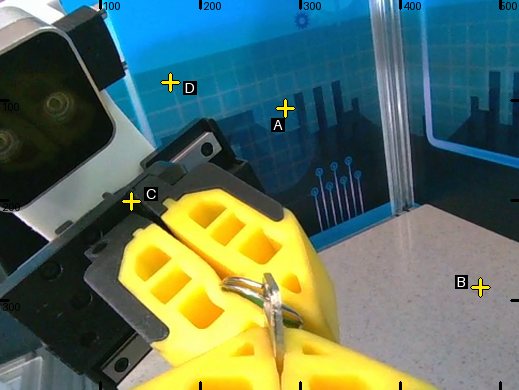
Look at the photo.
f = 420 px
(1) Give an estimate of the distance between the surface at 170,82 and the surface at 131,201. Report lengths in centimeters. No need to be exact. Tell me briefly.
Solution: They're about 60 centimetres apart.
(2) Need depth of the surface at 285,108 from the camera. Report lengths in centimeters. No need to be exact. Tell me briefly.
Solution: That's 80 centimetres.
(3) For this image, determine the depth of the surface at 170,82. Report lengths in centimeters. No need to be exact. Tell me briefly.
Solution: Somewhere near 70 centimetres.
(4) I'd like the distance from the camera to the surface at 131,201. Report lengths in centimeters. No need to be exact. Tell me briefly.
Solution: Roughly 15 centimetres from the viewpoint.
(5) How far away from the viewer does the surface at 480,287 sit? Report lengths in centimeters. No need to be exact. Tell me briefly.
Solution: Roughly 64 centimetres.
